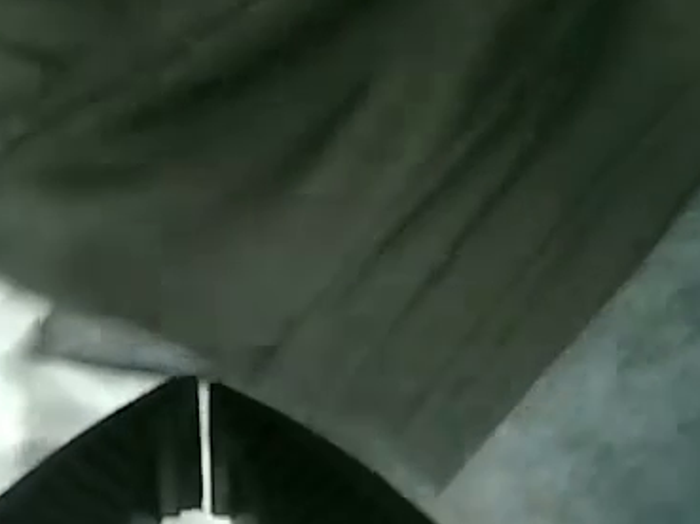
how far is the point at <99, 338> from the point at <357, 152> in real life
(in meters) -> 0.075 m
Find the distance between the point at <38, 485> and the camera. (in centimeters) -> 10.2 cm
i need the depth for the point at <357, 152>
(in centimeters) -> 18.8 cm
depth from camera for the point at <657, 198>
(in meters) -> 0.192 m
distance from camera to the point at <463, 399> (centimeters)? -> 20.4 cm
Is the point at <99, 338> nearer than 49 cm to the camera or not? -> Yes
